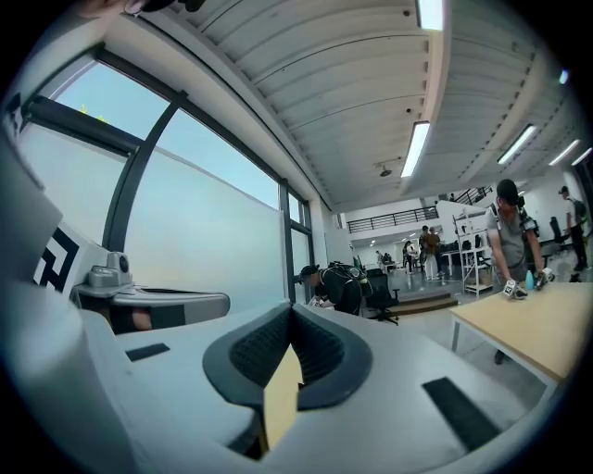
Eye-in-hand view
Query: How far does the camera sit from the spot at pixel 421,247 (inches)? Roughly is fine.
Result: 138 in
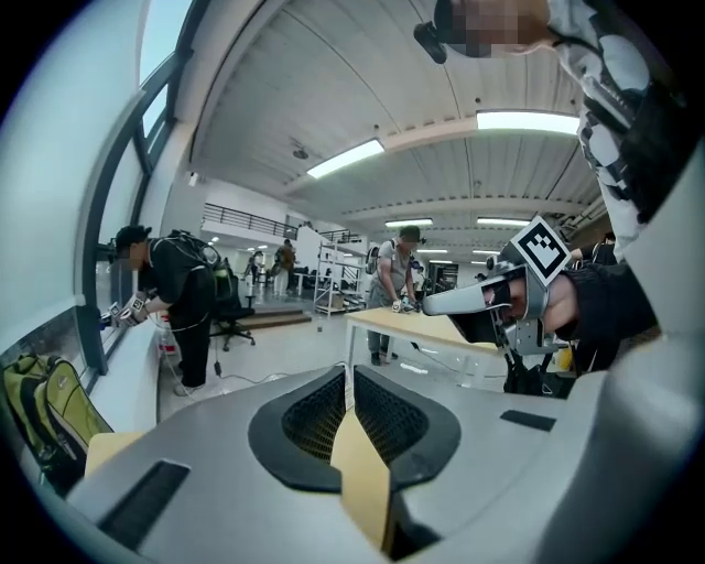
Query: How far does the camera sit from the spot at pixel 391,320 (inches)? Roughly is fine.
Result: 47 in
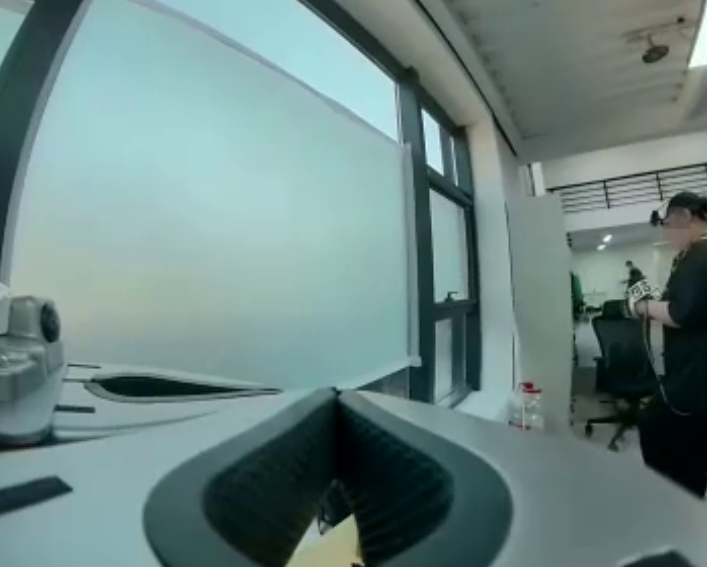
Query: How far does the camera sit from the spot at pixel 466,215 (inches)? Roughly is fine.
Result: 92 in
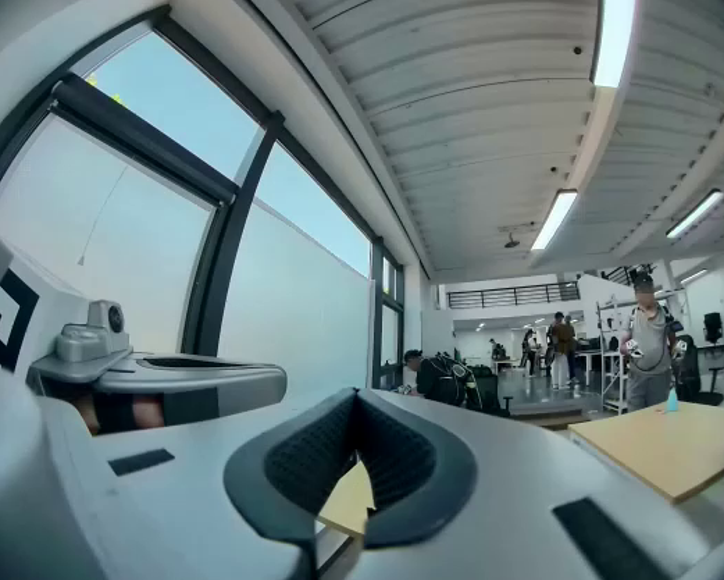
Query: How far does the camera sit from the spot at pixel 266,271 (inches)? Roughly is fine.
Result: 42 in
